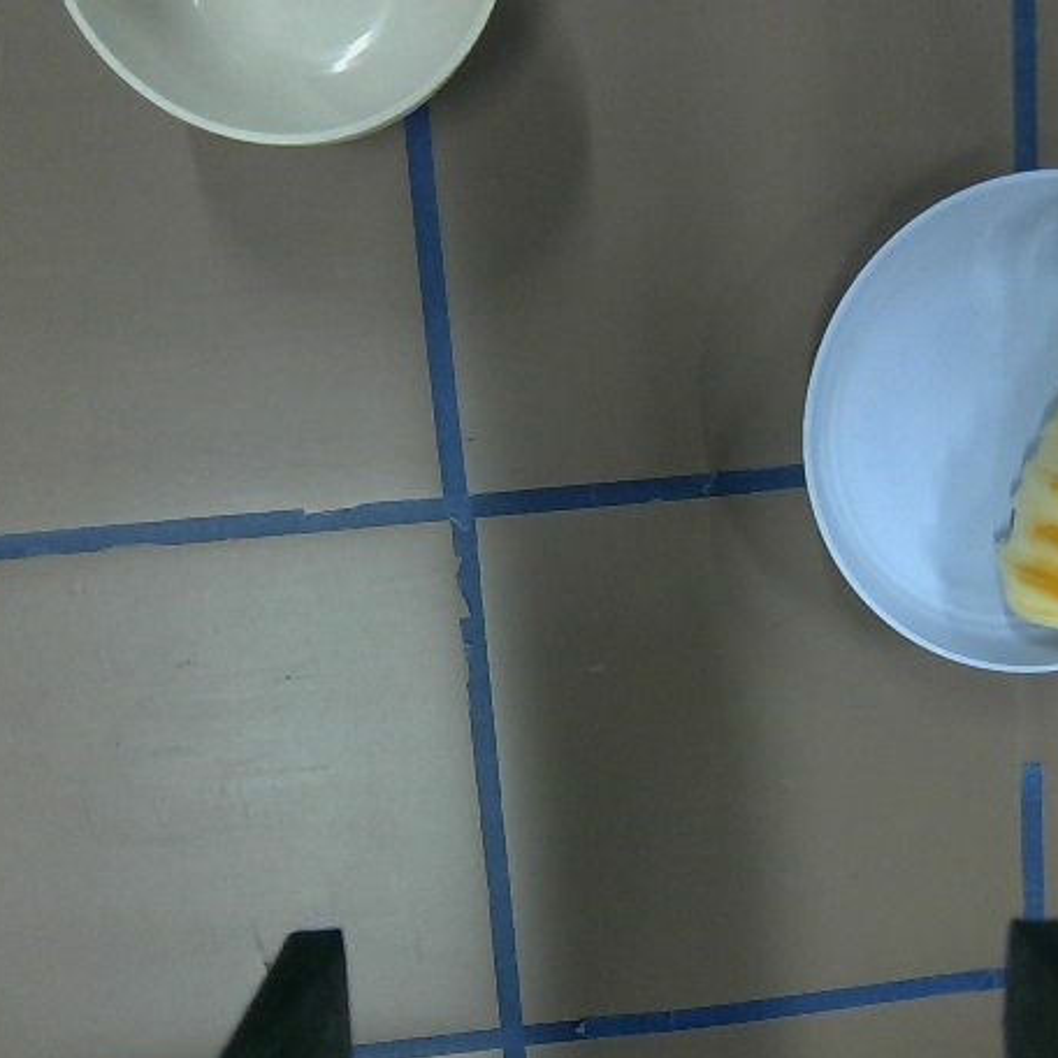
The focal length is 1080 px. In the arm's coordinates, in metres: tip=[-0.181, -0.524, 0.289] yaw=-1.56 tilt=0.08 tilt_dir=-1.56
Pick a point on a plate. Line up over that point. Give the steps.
Plate: pixel (931, 441)
Where the gripper would land: (567, 619)
Offset right in the image ≈ 0.154 m
Offset up in the image ≈ 0.071 m
Image right, in the arm's axes = (cos(yaw), sin(yaw)) = (cos(-1.56), sin(-1.56)) = (0.011, -1.000)
Image up, in the arm's axes = (-sin(yaw), cos(yaw)) = (1.000, 0.011)
Move = offset right × image right + offset up × image up = 0.154 × (0.011, -1.000) + 0.071 × (1.000, 0.011) = (0.073, -0.153) m
Goal = tip + move = (-0.181, -0.524) + (0.073, -0.153) = (-0.108, -0.677) m
Distance to move = √(0.073² + (-0.153)²) = 0.170 m
Lined up already (within 0.02 m)? 0.170 ≥ 0.02, so no
